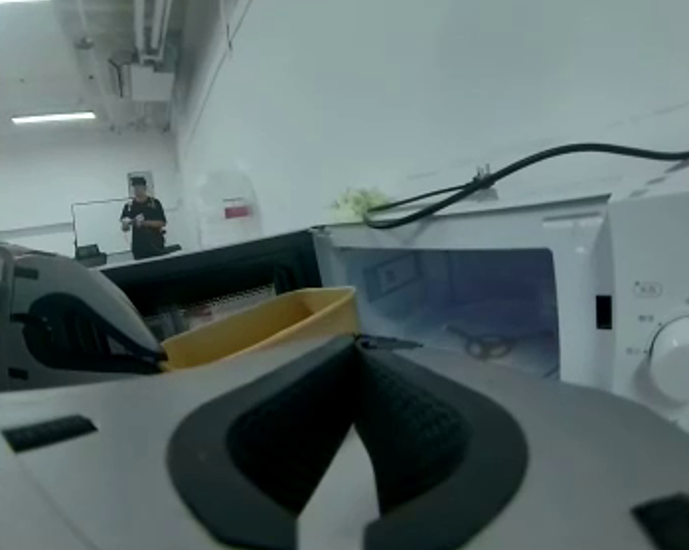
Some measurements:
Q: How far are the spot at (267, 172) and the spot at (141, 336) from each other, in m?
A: approximately 1.32 m
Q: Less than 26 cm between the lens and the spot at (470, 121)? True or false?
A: false
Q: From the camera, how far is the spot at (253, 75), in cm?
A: approximately 125 cm
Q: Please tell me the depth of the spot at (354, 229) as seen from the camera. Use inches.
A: approximately 14 in
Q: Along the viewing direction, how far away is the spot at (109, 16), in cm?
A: approximately 193 cm
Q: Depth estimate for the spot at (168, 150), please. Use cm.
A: approximately 445 cm
